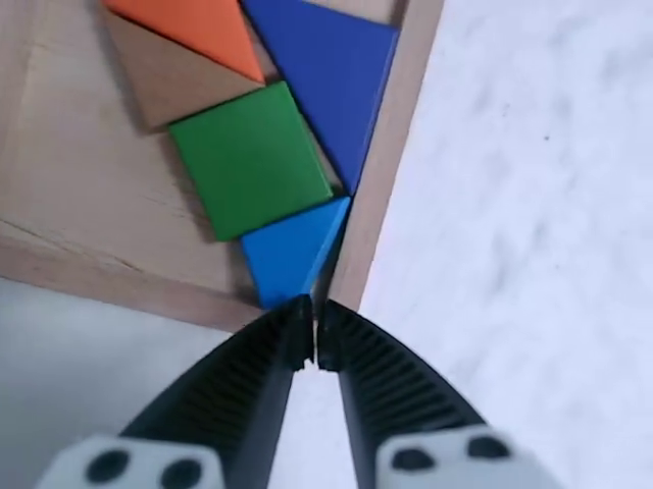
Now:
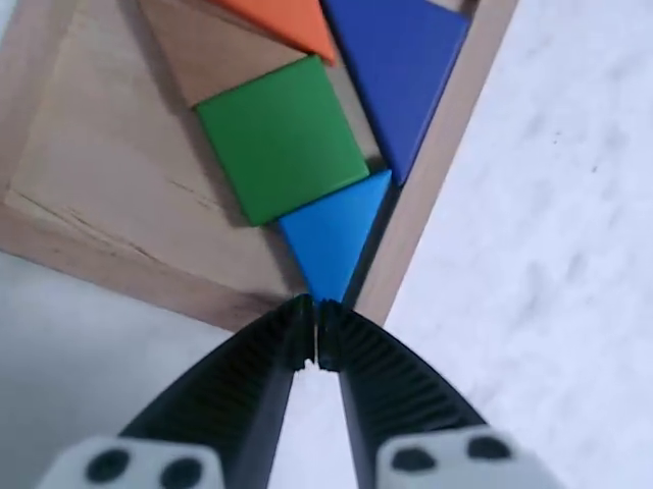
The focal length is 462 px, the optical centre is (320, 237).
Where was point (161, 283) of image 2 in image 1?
[146, 292]
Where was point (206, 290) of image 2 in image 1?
[188, 294]
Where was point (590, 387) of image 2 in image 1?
[569, 350]
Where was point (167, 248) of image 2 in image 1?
[148, 258]
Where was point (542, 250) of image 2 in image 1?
[504, 222]
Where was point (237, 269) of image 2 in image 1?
[214, 271]
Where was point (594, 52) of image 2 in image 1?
[532, 26]
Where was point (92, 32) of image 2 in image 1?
[56, 68]
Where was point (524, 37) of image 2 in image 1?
[461, 20]
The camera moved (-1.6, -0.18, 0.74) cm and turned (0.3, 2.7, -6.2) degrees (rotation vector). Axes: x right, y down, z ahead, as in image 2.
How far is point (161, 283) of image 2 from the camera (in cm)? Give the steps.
In image 1: (146, 292)
Lens distortion: small
Corrected for the turn = (146, 292) rotated by (-0.3, -2.7, 6.2) degrees = (115, 275)
Shift in x = 115 - 161 = -46 px
Pixels from centre = 115 - 320 = -205 px
Depth = (focal length * move right - pixels from centre * move ahead) / shift = (462 * (-1.6) - (-205) * 0.74) / (-46) = (-739.2 - (-151.7)) / (-46) = -587.5 / (-46) = 12.8 cm
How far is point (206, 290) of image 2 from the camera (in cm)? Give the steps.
In image 1: (188, 294)
Lens distortion: small
Corrected for the turn = (188, 294) rotated by (-0.3, -2.7, 6.2) degrees = (158, 281)
Shift in x = 158 - 206 = -48 px
Pixels from centre = 158 - 320 = -162 px
Depth = (focal length * move right - pixels from centre * move ahead) / shift = (462 * (-1.6) - (-162) * 0.74) / (-48) = (-739.2 - (-119.88)) / (-48) = -619.32 / (-48) = 12.9 cm
